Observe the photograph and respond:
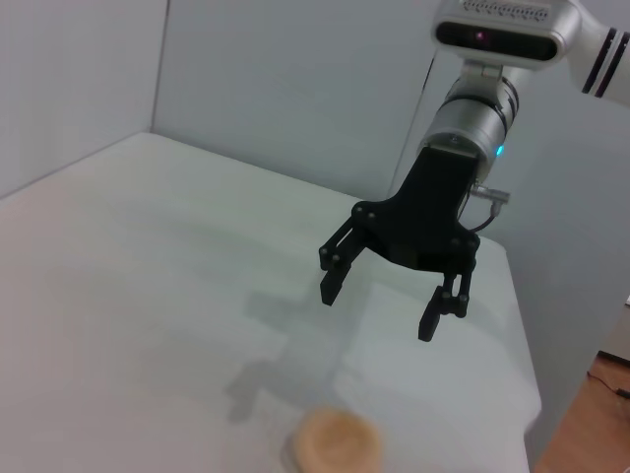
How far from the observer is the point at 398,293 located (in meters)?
0.700

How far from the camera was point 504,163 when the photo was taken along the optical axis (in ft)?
2.907

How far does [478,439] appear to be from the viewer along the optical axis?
506 millimetres

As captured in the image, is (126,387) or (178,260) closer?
(126,387)

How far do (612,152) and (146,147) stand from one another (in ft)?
2.208

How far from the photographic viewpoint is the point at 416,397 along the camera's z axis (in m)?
0.534

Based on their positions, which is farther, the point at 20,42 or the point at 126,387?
the point at 20,42

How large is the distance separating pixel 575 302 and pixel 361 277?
41.8 cm

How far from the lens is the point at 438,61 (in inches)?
34.60

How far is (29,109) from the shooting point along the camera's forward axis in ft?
2.160

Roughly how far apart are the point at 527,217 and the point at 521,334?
0.906 ft

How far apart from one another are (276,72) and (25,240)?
477 mm

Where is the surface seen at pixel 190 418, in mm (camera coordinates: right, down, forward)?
(-87, 132, 444)

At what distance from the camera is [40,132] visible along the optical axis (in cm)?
69.1

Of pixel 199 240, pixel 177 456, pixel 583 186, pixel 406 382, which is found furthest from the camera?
pixel 583 186

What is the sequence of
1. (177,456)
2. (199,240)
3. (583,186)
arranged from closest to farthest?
(177,456)
(199,240)
(583,186)

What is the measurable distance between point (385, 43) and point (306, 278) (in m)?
0.407

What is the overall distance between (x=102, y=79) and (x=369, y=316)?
18.60 inches

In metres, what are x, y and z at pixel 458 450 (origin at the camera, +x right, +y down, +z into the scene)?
(0.120, 0.170, 0.486)

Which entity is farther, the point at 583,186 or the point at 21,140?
the point at 583,186

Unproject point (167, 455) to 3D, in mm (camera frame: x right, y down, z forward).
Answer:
(-95, 147, 410)

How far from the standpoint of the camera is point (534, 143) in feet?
2.842

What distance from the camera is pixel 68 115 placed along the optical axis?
73.9 centimetres
